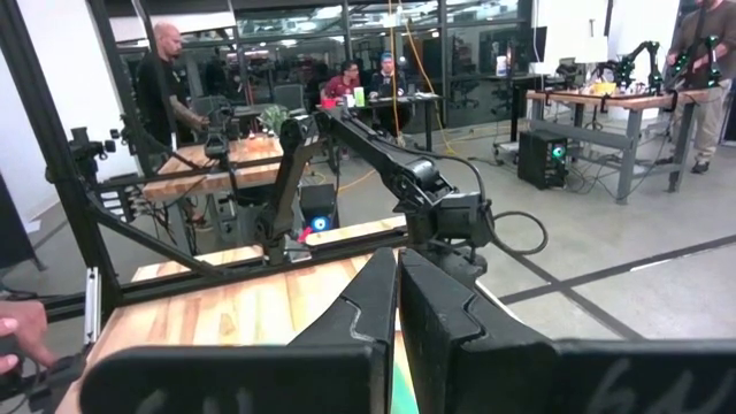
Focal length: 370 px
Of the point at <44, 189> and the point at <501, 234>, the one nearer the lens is the point at <501, 234>.
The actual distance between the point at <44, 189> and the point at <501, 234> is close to 423 cm.
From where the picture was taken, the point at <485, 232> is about 54 cm away.
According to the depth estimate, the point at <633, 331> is 176 cm from the camera.
